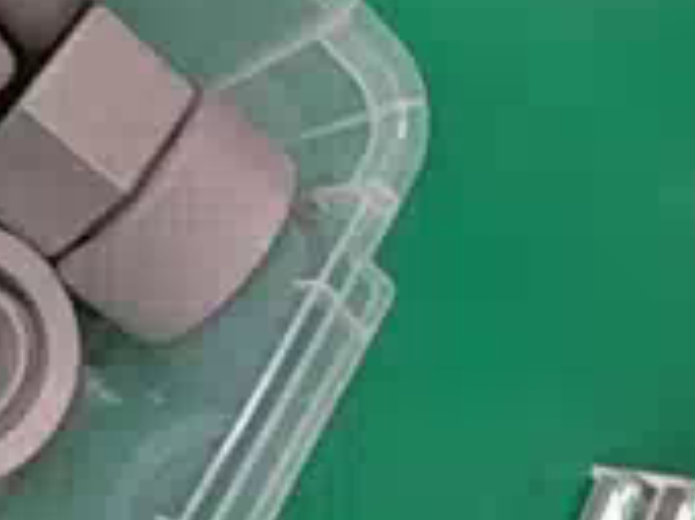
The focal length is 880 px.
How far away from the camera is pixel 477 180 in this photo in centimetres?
54.2

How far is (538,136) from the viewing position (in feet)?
1.89

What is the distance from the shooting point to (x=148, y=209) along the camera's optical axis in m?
0.31

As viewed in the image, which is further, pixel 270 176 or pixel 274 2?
pixel 270 176

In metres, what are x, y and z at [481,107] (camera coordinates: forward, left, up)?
(0.549, -0.079, 0.092)

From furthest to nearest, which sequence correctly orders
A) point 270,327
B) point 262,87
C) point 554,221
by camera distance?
1. point 554,221
2. point 262,87
3. point 270,327

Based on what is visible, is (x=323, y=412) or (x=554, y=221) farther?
(x=554, y=221)

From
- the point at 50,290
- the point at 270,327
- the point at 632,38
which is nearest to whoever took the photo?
the point at 270,327

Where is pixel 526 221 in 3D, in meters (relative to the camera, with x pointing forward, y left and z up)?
(0.563, -0.108, 0.024)

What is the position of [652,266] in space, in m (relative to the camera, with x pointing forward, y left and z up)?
(0.630, -0.204, -0.005)

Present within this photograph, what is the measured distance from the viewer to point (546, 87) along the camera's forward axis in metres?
0.58

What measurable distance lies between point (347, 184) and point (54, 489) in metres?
0.16

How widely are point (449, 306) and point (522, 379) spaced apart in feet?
0.23

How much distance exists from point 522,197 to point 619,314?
0.367 feet

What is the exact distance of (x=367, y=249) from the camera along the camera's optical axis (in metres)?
0.31

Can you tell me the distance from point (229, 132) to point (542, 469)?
12.75 inches

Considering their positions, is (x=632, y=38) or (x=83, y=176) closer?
(x=83, y=176)

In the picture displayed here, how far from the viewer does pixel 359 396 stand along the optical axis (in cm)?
47.8

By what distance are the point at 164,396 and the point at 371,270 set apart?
8.8 cm

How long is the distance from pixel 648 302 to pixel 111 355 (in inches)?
15.52

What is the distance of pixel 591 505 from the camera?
554 mm

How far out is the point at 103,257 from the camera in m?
0.31

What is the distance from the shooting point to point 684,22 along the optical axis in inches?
26.55
